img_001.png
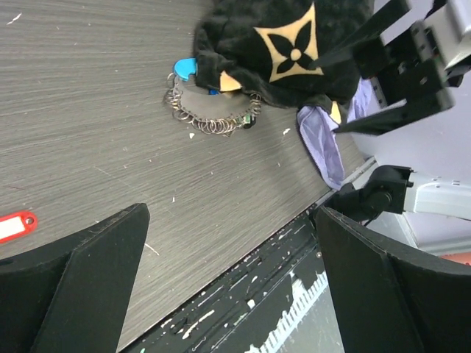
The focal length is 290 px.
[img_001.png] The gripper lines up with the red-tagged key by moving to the left.
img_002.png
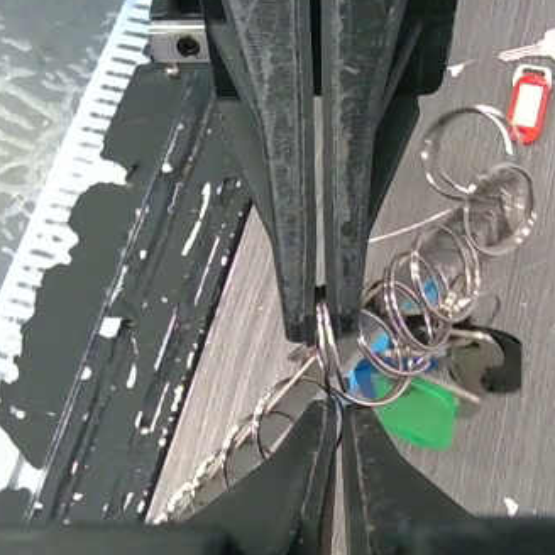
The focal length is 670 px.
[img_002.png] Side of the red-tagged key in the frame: right.
